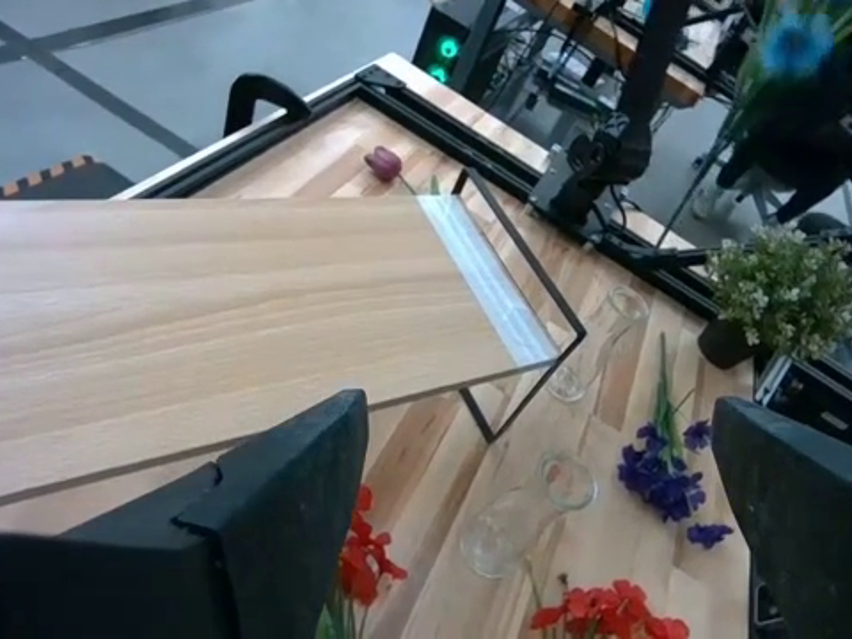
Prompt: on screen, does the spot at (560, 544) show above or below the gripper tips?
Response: Below

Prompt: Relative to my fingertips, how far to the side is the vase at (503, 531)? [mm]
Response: 6 mm to the left

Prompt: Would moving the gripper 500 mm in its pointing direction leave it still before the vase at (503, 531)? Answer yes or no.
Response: No

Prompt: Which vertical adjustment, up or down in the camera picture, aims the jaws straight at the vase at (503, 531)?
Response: Down

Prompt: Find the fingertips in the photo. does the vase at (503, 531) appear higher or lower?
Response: Lower

